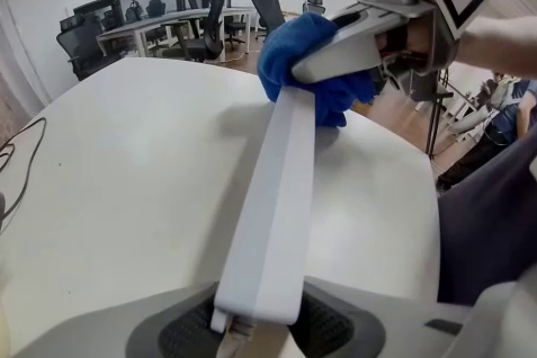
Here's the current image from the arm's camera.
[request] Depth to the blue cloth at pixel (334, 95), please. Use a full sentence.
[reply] The blue cloth at pixel (334, 95) has a depth from the camera of 14.3 cm.
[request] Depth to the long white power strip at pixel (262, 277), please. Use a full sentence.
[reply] The long white power strip at pixel (262, 277) has a depth from the camera of 8.3 cm.
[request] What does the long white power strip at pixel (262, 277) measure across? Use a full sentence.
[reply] For the long white power strip at pixel (262, 277), the width is 4.1 cm.
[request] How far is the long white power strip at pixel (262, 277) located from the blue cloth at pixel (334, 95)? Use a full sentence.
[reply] The blue cloth at pixel (334, 95) lies at a distance from the long white power strip at pixel (262, 277) of about 17.1 cm.
